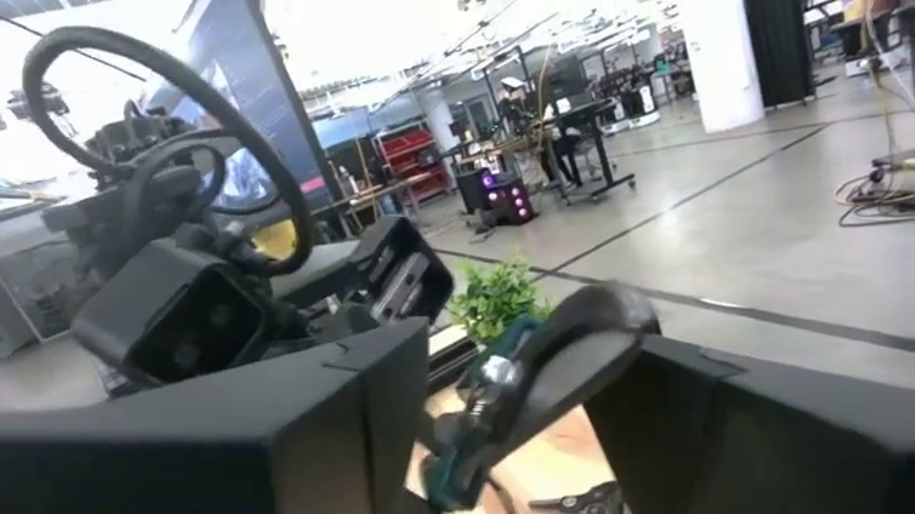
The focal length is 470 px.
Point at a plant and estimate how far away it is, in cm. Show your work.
Position in the image: (501, 297)
Edge pixels: (452, 315), (530, 277)
Apparent size = sqrt((530 - 452)^2 + (315 - 277)^2) = 87 px
Real size ≈ 9.5 cm
Depth = focal length * real size / apparent size = 470 * 9.5 / 87 = 51.3 cm
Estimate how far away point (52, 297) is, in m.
3.900
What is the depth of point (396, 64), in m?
5.137
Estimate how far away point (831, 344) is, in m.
1.646
